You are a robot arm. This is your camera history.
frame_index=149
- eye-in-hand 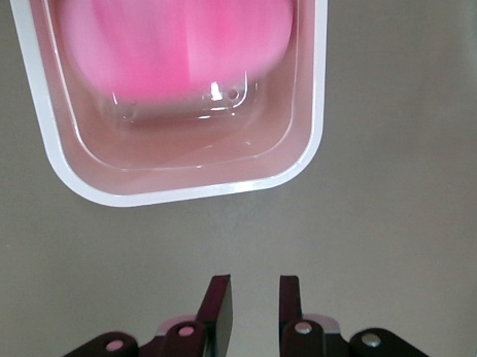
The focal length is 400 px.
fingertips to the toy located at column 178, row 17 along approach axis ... 17 cm
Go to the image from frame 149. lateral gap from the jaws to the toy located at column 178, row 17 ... 7 cm left
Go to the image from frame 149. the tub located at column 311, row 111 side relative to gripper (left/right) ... right
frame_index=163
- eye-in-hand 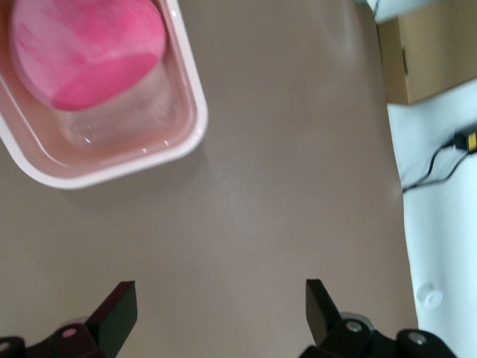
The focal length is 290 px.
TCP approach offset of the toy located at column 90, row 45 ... 19 cm
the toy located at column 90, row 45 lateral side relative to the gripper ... left
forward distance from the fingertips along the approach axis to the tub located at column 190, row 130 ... 24 cm
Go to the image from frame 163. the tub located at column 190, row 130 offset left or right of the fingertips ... 5 cm left
